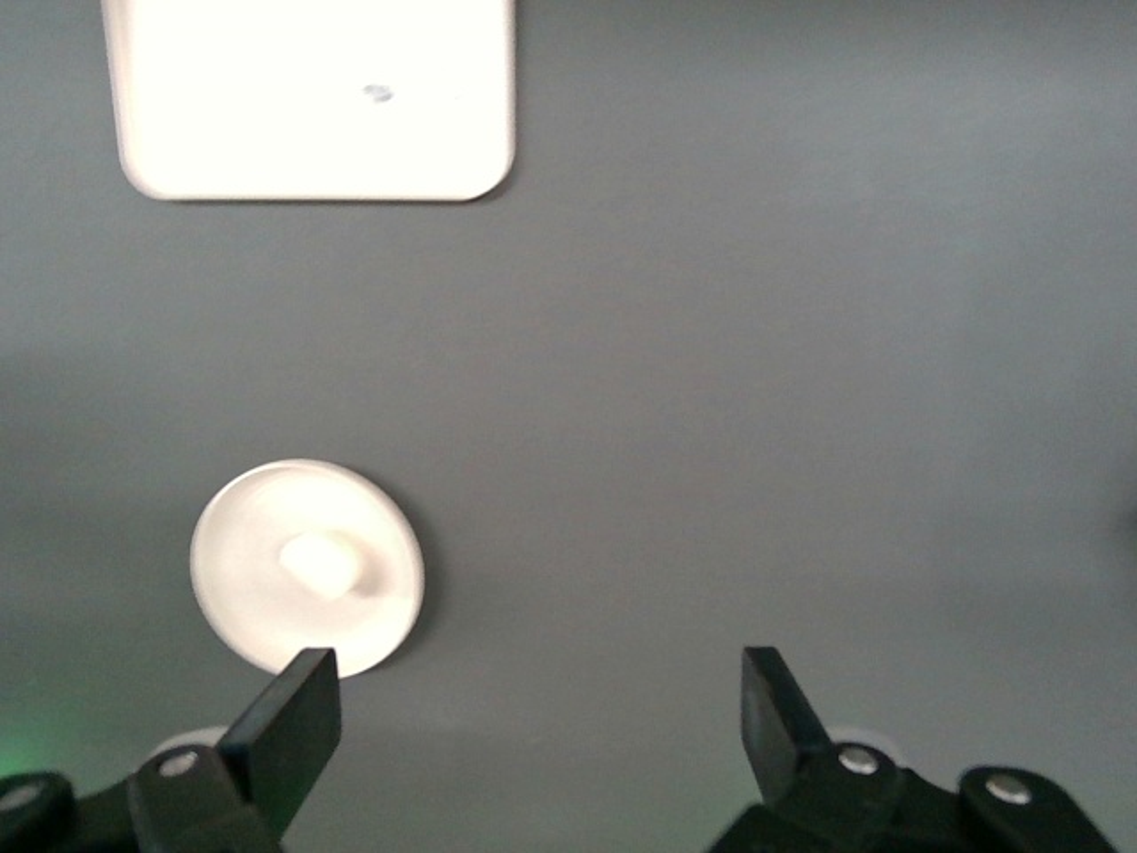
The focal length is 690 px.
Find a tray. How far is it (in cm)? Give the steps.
Location: (315, 98)
Edges: (112, 101), (516, 101)
Size in pixels = 516 − 112 = 404 px
Actual size ≈ 32.0 cm
Distance = focal length × actual size / size in pixels = 690 × 32.0 / 404 = 54.7 cm
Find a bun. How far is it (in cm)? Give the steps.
Location: (320, 564)
Edges: (296, 536), (354, 586)
Size in pixels = √((354 − 296)² + (586 − 536)²) = 77 px
Actual size ≈ 6.4 cm
Distance = focal length × actual size / size in pixels = 690 × 6.4 / 77 = 57.4 cm
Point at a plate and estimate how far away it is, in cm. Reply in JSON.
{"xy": [231, 613], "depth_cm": 60.1}
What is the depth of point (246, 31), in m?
0.521
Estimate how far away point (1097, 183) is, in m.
0.511
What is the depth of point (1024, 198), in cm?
51.6
